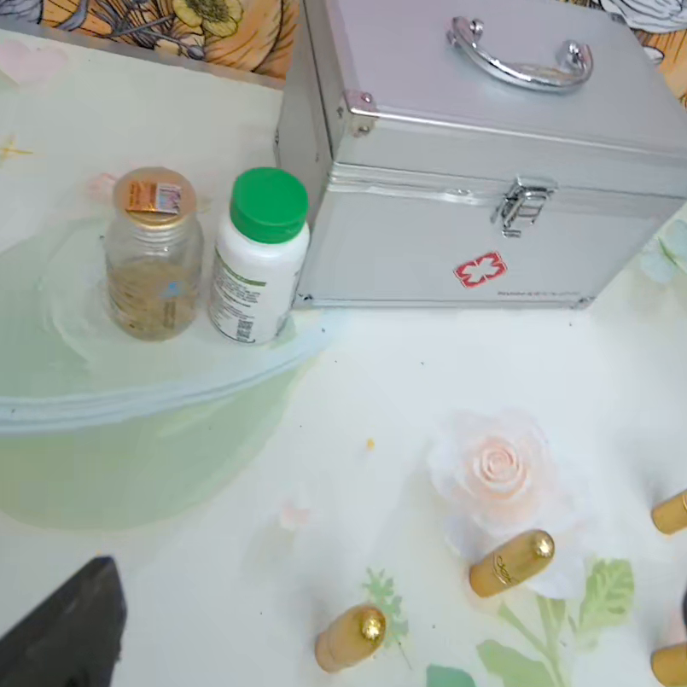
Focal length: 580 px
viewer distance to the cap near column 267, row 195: 0.304 m
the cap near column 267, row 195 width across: 0.039 m
